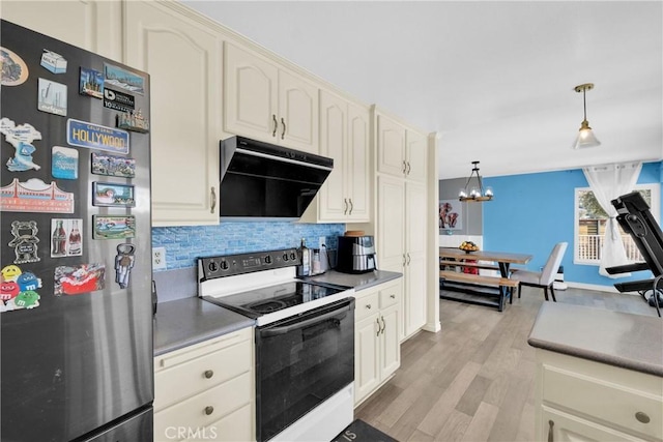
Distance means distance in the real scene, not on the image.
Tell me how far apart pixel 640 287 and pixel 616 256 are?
17.6 feet

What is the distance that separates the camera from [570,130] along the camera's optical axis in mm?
3277

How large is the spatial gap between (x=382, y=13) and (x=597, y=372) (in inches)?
68.3

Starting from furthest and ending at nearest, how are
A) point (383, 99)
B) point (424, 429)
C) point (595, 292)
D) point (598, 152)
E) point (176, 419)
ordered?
point (595, 292)
point (598, 152)
point (383, 99)
point (424, 429)
point (176, 419)

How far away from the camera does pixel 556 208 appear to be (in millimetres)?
5816

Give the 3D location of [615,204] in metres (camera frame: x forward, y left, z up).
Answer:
(1.28, -1.27, 0.07)

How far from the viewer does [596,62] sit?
1.83 m

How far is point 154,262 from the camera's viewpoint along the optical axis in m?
1.55

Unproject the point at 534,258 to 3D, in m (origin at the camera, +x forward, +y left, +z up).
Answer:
(6.03, -4.25, -0.78)

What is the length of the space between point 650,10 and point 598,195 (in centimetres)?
525

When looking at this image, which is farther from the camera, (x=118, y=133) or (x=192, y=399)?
(x=192, y=399)

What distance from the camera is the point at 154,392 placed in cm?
105

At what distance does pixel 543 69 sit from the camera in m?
1.93

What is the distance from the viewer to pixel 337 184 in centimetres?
224

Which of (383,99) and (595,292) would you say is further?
(595,292)

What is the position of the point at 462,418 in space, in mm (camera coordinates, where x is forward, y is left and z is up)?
(1978, -902, -1361)

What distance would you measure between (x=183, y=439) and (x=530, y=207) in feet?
23.0

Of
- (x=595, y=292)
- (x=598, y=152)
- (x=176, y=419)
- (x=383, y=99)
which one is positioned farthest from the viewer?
(x=595, y=292)

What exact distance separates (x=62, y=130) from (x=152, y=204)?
53cm

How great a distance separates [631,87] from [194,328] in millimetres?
3362

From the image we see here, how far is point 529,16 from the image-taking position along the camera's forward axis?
1415 millimetres

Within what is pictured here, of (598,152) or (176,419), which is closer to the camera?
(176,419)

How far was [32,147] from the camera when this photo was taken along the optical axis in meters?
0.75
